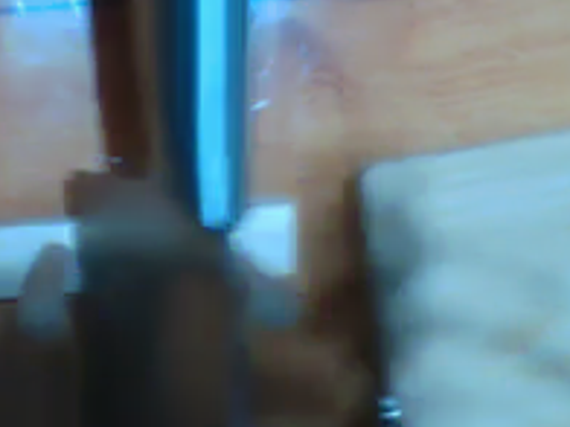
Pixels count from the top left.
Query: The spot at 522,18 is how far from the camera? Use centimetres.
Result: 37.6 centimeters
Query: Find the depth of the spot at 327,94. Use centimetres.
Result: 36.9 centimeters
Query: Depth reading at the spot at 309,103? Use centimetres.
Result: 36.9 centimeters
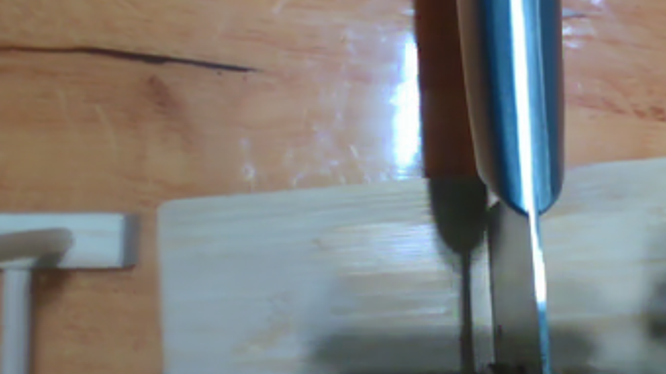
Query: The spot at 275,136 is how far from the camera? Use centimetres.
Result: 33.2 centimeters
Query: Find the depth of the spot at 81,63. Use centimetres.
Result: 33.8 centimeters
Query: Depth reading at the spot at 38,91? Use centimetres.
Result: 33.8 centimeters
